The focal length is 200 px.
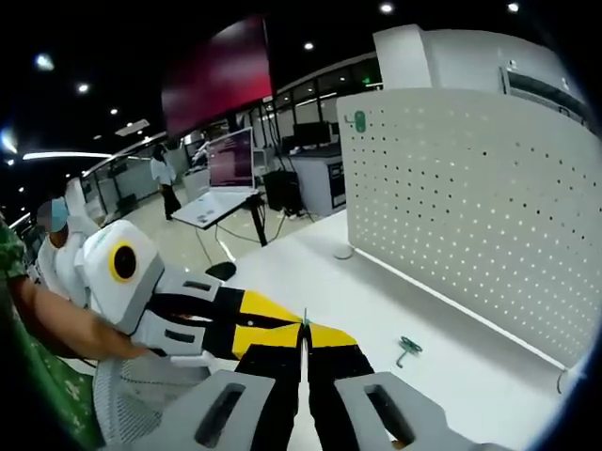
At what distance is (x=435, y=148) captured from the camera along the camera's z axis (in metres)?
0.232

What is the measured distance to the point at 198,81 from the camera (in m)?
0.491

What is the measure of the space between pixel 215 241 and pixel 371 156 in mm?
2504

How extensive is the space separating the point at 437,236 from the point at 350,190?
219 mm

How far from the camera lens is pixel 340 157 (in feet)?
7.213

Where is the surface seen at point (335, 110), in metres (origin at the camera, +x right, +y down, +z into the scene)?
(0.656, -2.607, 3.626)

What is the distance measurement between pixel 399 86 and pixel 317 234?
2.490m

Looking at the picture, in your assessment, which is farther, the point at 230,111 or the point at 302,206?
the point at 302,206

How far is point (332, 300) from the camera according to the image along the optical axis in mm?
375

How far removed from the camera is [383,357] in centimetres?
24.7

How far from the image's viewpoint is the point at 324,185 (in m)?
2.324

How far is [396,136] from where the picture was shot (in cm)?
28.1

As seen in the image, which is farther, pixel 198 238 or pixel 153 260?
pixel 198 238

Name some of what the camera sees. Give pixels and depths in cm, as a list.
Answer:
- white table [310,272]: 45.9 cm
- monitor [230,160]: 73.0 cm
- white perforated mounting plate [470,197]: 21.2 cm

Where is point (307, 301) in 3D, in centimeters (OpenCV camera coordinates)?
(0.5, 13.8, 38.4)

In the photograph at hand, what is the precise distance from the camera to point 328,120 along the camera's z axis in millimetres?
3888

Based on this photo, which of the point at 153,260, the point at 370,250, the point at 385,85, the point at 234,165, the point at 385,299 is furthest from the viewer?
the point at 385,85

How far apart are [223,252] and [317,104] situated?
3808mm
